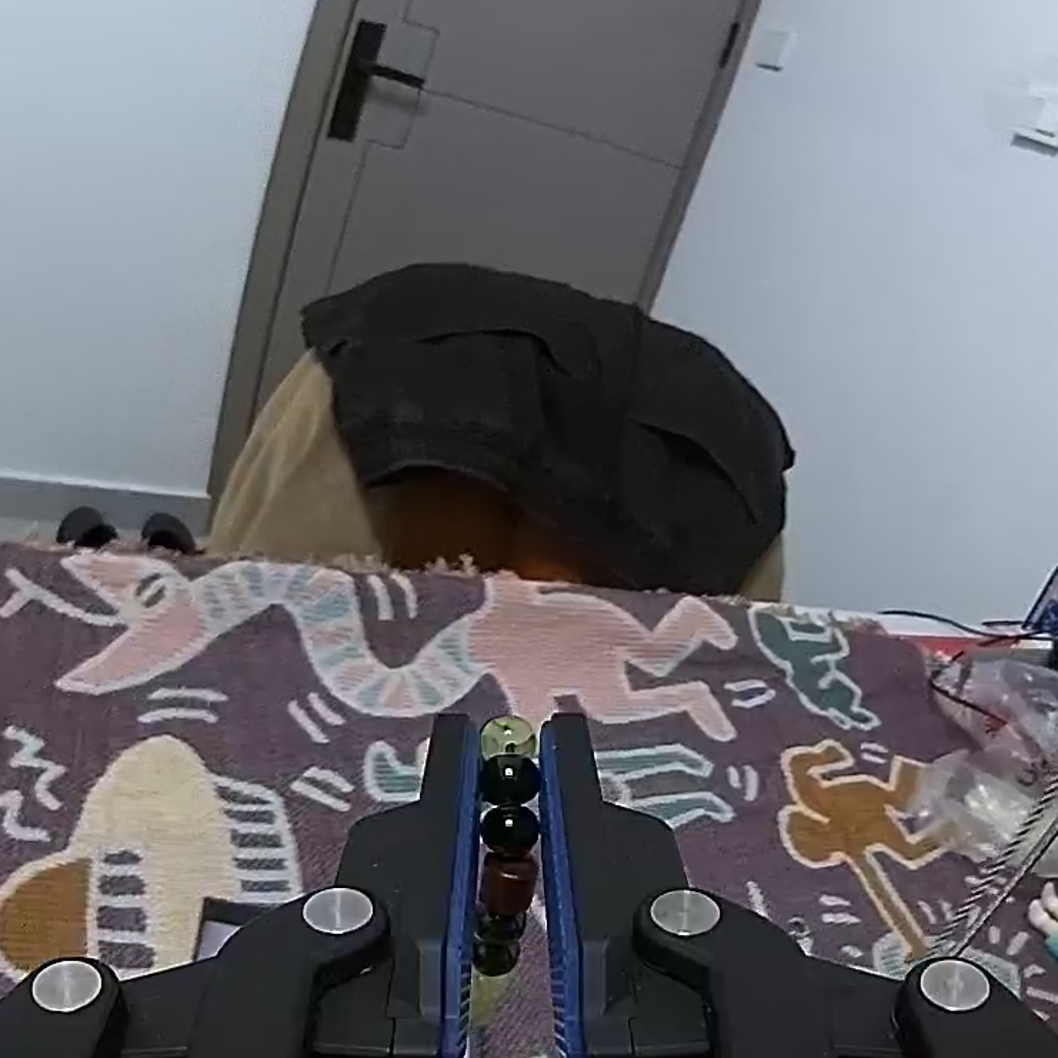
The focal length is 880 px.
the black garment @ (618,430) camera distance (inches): 31
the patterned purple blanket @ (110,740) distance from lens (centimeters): 40
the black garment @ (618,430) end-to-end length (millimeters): 487
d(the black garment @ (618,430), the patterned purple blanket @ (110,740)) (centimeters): 53
